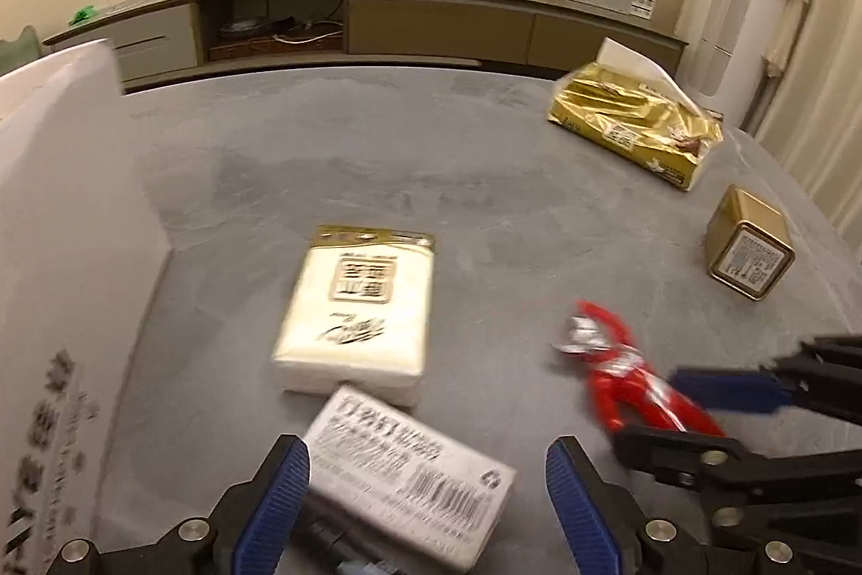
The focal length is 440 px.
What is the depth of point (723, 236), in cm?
22.0
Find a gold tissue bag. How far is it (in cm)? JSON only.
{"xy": [634, 130], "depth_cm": 29.1}
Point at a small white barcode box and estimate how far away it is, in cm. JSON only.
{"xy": [413, 479], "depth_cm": 13.2}
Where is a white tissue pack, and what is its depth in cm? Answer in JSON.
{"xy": [356, 308], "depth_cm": 15.9}
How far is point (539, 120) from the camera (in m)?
0.331
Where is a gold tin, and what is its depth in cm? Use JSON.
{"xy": [748, 251], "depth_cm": 20.7}
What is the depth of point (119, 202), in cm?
14.4
